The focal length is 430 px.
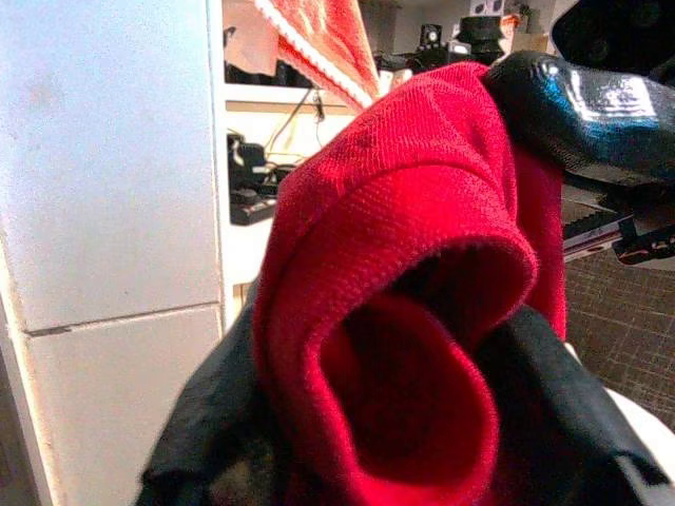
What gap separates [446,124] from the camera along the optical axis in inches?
2.54

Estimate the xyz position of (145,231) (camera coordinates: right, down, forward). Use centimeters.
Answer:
(-12.8, -1.4, 27.7)

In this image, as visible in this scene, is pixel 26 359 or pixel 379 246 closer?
pixel 379 246

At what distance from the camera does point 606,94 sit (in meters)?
0.078

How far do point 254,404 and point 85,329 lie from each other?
0.267 meters

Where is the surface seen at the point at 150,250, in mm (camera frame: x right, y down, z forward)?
(-127, -2, 282)

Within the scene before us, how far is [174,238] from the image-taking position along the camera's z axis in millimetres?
288

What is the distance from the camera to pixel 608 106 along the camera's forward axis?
78 mm

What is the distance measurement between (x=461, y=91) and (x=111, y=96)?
0.239m

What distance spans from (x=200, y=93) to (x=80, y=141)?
0.249ft

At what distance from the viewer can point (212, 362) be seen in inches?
2.62

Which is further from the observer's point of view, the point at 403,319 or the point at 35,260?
the point at 35,260

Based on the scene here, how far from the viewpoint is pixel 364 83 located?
0.398 meters

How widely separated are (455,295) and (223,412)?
3.8 cm

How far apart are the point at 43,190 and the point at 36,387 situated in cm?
12.6

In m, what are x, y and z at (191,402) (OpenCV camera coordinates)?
(-0.021, 0.021, 0.060)

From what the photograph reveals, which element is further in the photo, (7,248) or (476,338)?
(7,248)

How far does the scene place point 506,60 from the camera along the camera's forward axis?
0.081 meters

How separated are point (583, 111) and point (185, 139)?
248mm

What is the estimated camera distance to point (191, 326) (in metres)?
0.315

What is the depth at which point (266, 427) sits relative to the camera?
0.059 metres
